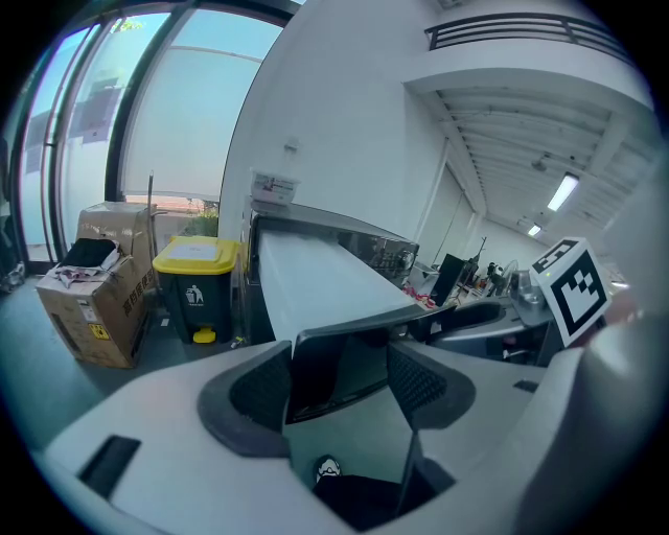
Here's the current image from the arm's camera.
Input: Along the viewing direction, how far away is the spot at (292, 228)? Tell me briefly.
Output: About 292 millimetres from the camera.
Input: Estimate how far from the lens the spot at (404, 323) is. Tell me briefly.
Output: About 110 millimetres.
Input: Give me the range from the camera to the spot at (382, 183). Tell me briefly.
Output: Looks like 1378 millimetres.
Input: So how far away from us is the spot at (210, 257) in this picture? Tell me briefly.
Output: That's 578 millimetres.
Input: Are the camera and the spot at (316, 139) separated by more than 620 millimetres? (yes/no)
Output: yes
Input: Find the distance between the spot at (474, 234) and the camera. Tell me briefly.
Output: 4118 millimetres, roughly.
Input: What's the range from the camera to the spot at (362, 137)? Tell me briefly.
Output: The camera is 1061 millimetres from the spot at (362, 137).
